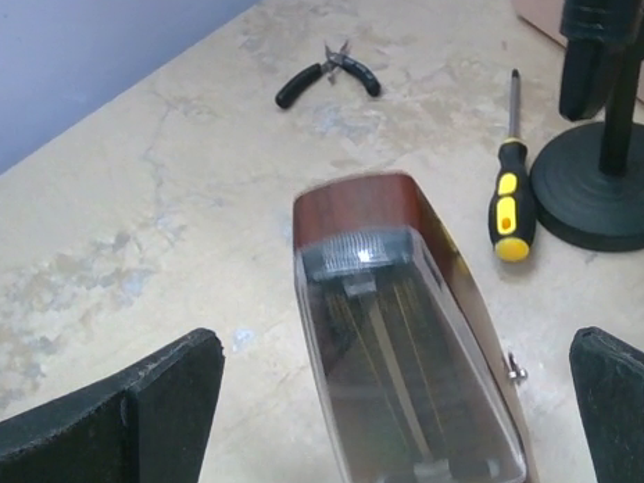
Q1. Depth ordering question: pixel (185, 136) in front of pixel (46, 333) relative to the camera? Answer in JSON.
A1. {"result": false}

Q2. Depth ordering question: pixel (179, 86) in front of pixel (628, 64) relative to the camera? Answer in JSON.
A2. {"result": false}

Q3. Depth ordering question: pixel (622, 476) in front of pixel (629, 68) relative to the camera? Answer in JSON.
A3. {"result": true}

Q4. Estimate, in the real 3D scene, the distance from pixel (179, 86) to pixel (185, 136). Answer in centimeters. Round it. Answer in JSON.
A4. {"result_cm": 8}

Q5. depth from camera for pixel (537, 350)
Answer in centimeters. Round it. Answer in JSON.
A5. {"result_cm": 34}

